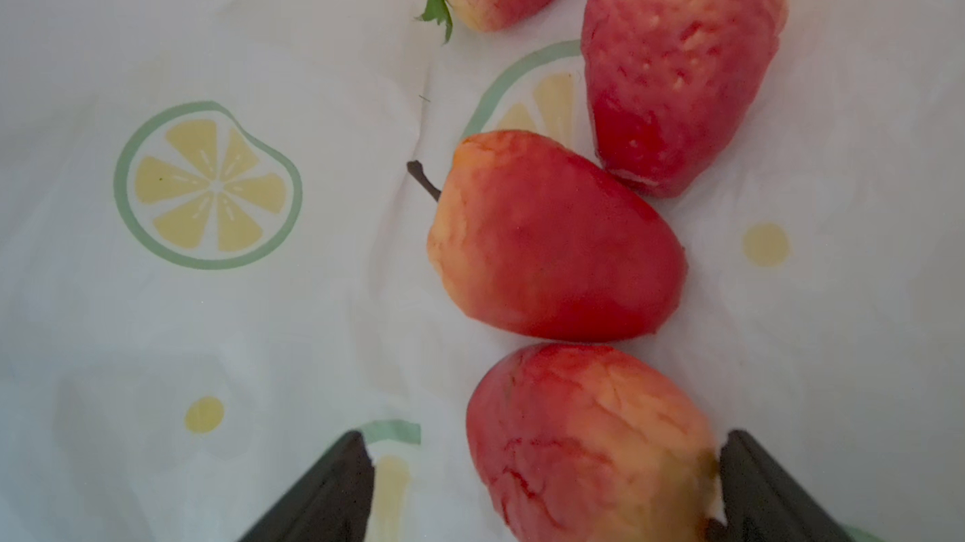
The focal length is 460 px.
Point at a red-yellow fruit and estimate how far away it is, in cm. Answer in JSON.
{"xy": [591, 440], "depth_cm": 9.6}
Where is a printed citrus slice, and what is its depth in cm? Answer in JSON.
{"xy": [233, 214], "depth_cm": 20.4}
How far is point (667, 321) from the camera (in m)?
0.134
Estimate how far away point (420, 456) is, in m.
0.151
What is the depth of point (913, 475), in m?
0.106
